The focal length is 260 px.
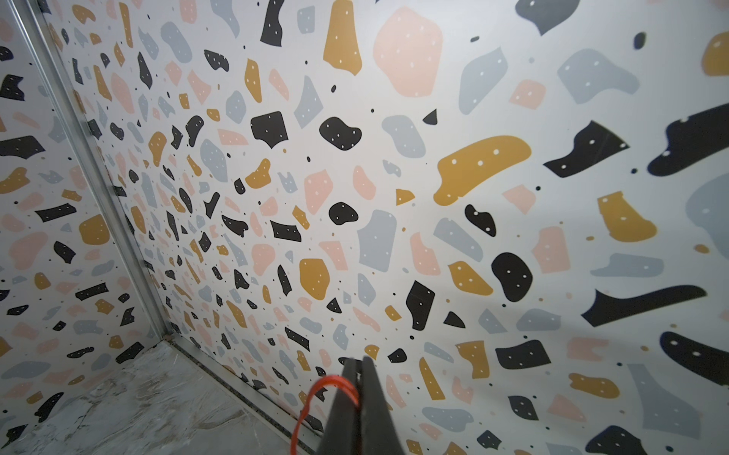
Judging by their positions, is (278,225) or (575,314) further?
(278,225)

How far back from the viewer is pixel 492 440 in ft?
0.95

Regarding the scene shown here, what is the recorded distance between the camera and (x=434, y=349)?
28.8 cm

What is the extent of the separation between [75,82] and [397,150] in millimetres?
674

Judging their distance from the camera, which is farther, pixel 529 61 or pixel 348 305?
pixel 348 305

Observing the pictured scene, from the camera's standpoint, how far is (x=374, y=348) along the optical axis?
338 millimetres

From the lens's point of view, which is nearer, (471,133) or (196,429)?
(471,133)

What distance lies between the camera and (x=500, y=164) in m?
0.20

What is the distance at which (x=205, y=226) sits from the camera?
45.0 cm

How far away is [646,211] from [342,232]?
0.801 ft

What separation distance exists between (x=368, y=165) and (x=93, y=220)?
704mm

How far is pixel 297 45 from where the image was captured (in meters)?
0.25

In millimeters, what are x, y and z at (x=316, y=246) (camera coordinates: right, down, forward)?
(-55, 24, 329)

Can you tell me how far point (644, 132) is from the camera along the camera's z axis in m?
0.15

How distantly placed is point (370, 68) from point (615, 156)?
0.18m

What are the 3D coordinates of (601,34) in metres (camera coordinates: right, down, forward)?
(0.141, -0.104, 0.148)

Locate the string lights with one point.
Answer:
(331,381)

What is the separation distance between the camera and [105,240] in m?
0.61
